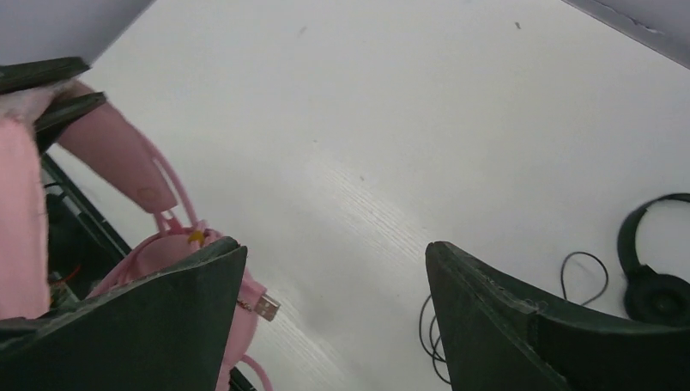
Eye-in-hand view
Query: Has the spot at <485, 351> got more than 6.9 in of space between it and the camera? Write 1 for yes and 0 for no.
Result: 0
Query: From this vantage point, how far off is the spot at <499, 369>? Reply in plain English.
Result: Looking through the camera, the spot at <499, 369> is about 8.2 cm away.
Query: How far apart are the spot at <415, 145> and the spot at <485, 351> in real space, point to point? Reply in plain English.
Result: Measured point to point, the spot at <415, 145> and the spot at <485, 351> are 45.3 cm apart.
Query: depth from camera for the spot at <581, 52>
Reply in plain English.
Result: The spot at <581, 52> sits 52.3 cm from the camera.
